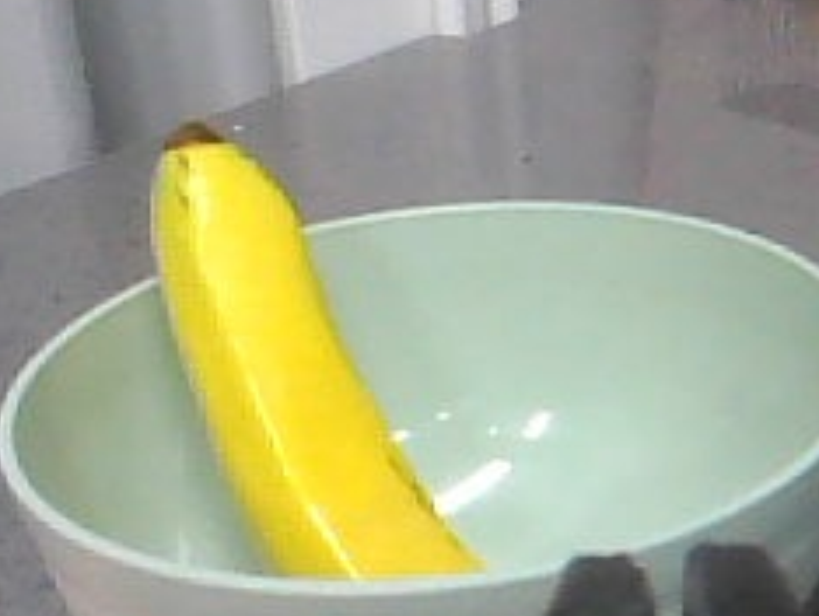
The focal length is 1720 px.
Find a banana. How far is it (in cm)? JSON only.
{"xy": [330, 495], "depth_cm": 41.7}
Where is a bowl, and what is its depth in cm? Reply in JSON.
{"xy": [603, 379], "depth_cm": 48.5}
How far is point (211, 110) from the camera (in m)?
0.90
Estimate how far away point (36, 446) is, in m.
0.38
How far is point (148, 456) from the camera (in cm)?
42.7
